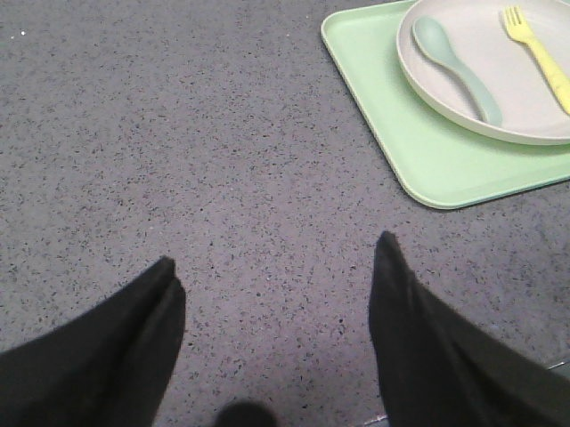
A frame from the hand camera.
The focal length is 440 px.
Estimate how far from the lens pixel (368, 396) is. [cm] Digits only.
27.3
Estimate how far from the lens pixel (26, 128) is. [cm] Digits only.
40.0
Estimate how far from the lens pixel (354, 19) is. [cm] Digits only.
48.8
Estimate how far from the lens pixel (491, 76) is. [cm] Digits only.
43.5
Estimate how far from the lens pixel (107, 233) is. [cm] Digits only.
33.8
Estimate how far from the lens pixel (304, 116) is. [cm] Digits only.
41.1
